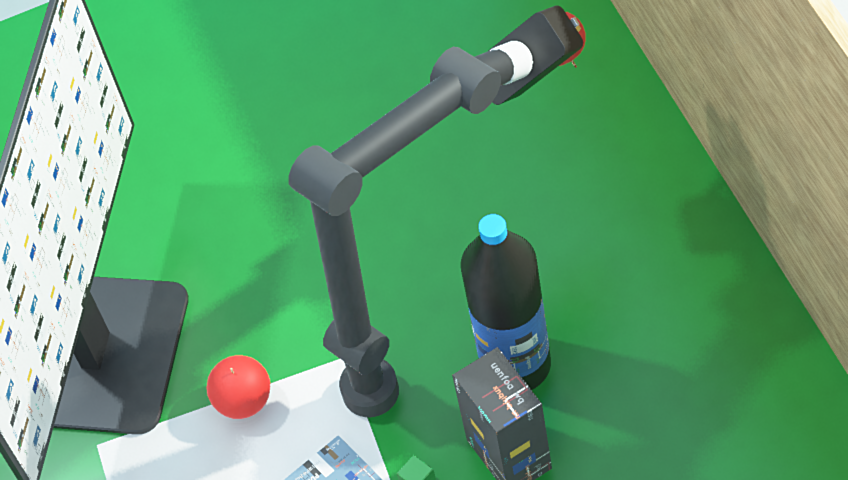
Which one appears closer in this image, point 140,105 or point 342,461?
point 342,461

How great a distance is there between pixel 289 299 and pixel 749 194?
59.8cm

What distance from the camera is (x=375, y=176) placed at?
279.6 centimetres

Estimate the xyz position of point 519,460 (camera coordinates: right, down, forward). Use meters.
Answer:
(0.111, 0.257, 2.467)

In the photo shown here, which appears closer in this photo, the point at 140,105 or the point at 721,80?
the point at 721,80

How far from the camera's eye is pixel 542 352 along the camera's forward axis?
8.363 feet

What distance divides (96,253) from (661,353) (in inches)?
27.79

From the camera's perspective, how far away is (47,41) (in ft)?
7.86

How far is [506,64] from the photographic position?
2387 mm

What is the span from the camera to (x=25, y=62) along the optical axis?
9.762 feet

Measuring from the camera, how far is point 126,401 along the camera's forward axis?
2643 millimetres

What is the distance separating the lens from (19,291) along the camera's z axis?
2356 mm

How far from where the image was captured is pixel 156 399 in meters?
2.64

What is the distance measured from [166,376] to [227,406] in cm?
12.2

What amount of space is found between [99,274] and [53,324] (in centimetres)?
30.0

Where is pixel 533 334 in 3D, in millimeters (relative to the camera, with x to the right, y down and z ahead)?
(129, 112, 2497)

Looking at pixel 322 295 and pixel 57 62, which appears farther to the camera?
pixel 322 295
